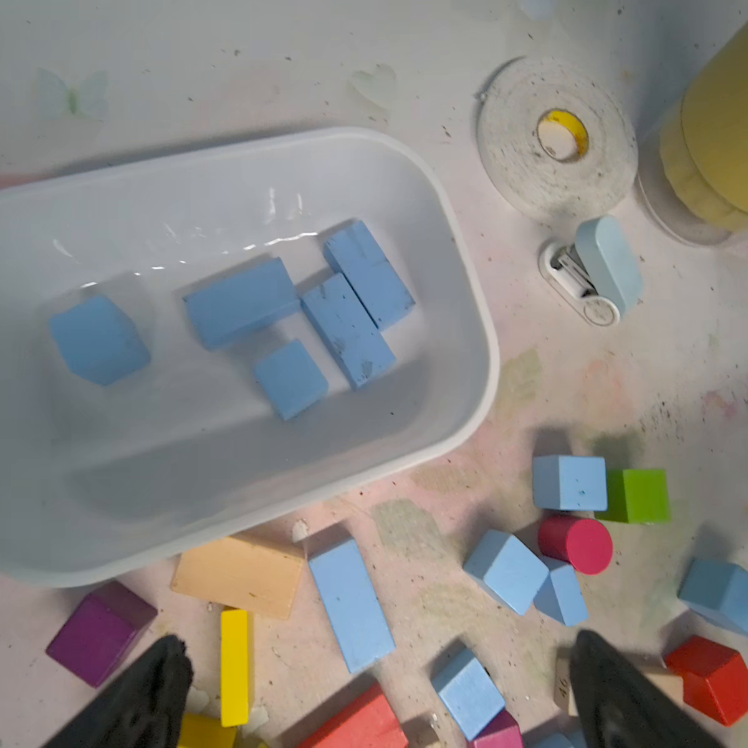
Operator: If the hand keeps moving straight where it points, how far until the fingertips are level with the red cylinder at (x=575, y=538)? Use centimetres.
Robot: 11.8 cm
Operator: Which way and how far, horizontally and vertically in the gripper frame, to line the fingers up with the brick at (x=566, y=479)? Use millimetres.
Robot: right by 111 mm, down by 61 mm
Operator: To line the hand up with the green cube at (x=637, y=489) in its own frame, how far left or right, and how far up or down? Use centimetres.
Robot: right by 15.6 cm, down by 7.0 cm
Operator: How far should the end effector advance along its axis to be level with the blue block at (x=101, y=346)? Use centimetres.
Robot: 13.7 cm
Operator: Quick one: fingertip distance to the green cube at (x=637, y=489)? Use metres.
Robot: 0.220 m
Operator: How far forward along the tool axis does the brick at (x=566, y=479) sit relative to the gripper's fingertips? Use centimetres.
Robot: 13.6 cm
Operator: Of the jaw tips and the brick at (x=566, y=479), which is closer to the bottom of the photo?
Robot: the jaw tips
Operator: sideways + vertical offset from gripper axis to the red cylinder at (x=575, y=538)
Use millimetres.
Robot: right by 113 mm, down by 86 mm
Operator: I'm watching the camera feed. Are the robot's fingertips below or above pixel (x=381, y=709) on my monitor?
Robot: above
